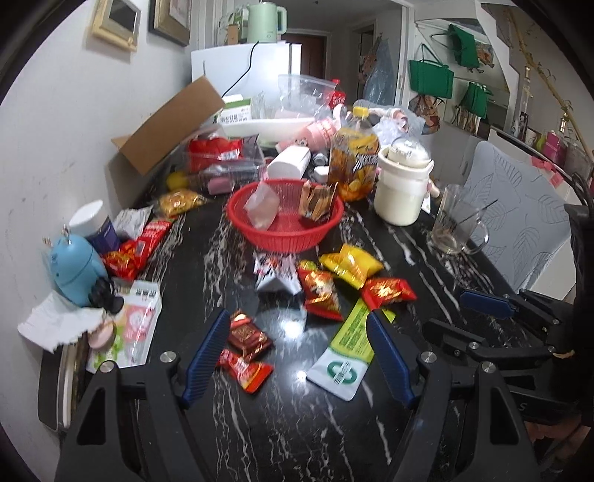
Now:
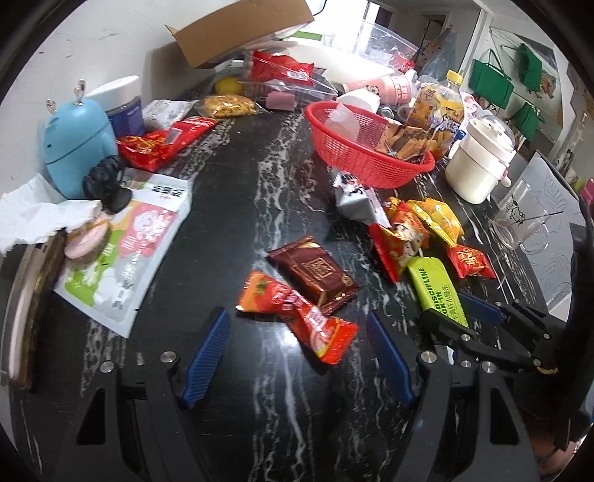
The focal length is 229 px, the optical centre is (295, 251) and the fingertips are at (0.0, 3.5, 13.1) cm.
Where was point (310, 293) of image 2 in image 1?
[237, 350]
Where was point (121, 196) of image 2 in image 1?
[116, 302]
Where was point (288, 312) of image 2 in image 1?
[225, 364]
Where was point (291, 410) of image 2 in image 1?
[235, 422]
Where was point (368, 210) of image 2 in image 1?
[281, 283]
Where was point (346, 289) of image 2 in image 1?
[261, 344]
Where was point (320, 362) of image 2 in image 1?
[246, 392]
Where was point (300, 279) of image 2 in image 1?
[231, 342]
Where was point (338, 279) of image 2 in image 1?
[256, 338]
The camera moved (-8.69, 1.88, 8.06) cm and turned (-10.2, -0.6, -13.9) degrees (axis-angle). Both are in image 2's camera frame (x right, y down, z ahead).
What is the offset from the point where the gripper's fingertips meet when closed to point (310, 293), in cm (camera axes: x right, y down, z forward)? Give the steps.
Same point in image 1: (237, 350)
Lens distortion: too large to triangulate
Estimated depth ~ 15.3 cm
Right of the camera = (x - centre x) * depth / focal length = (310 - 295) * 15.3 / 229 = 1.0 cm
Down from the camera = (y - centre y) * depth / focal length = (293 - 251) * 15.3 / 229 = 2.8 cm
Offset = (right, down, depth) - fingertips = (1.0, 2.8, 15.3) - (0.0, 3.5, 13.1) = (1.0, -0.7, 2.2) cm
Between the fingers? no
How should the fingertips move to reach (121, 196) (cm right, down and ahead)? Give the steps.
Same point in image 1: (116, 302)
Lens distortion: too large to triangulate
Estimated depth ~ 16.9 cm
Right of the camera ~ -16.9 cm
Down from the camera ~ -5.3 cm
Offset = (right, down, depth) - fingertips = (-16.9, -5.3, 16.9) - (0.0, 3.5, 13.1) = (-16.9, -8.8, 3.8) cm
Between the fingers? no
